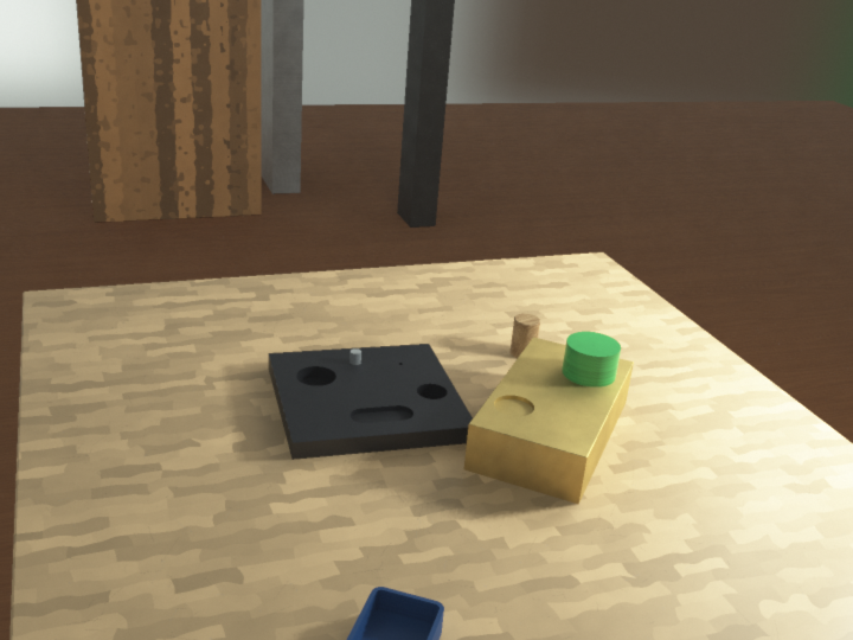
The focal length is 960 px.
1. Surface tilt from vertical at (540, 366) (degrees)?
around 90 degrees
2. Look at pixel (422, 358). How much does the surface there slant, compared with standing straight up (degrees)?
around 90 degrees
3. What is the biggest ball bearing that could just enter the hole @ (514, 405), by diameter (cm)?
around 4cm
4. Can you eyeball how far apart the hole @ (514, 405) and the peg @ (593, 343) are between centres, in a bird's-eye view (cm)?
around 11cm
